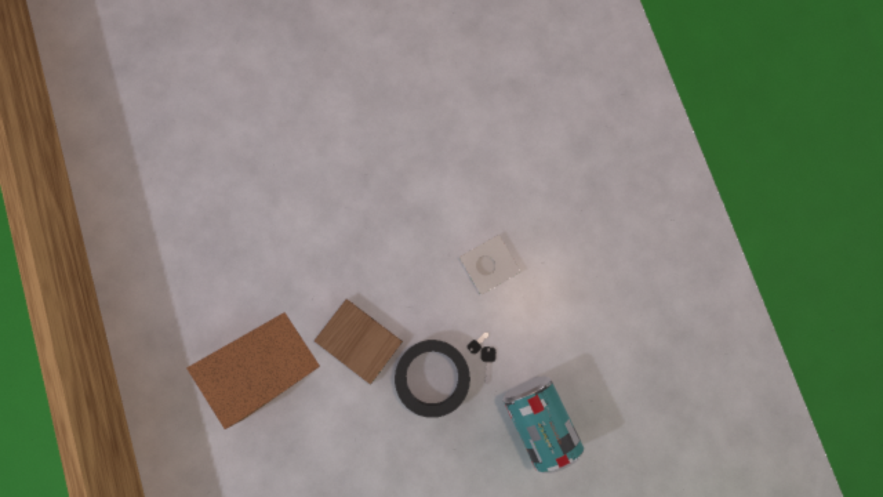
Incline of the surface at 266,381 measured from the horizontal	28°
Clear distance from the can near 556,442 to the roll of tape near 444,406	5.0cm
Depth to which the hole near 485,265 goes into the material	0.8cm
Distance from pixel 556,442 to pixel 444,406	15.9cm
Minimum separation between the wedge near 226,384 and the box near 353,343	1.5cm
